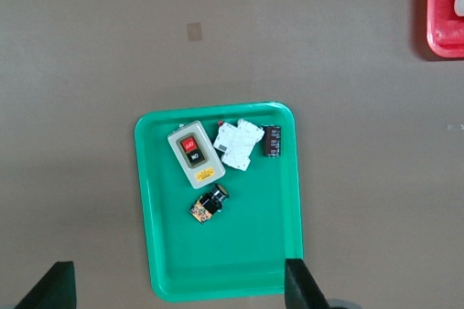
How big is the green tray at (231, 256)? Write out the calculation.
True size ≈ 33.1 cm
Opposite edges: (212, 107), (229, 296)
Size in the image = sqrt((229 - 212)^2 + (296 - 107)^2) = 190 px
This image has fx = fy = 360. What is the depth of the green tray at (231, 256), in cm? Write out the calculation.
Depth = focal length * true size / size in the image = 360 * 33.1 / 190 = 62.7 cm
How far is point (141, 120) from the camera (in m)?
0.59
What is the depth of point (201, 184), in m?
0.57
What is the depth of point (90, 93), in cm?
60.7
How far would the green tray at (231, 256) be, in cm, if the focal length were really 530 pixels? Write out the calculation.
Depth = focal length * true size / size in the image = 530 * 33.1 / 190 = 92.3 cm
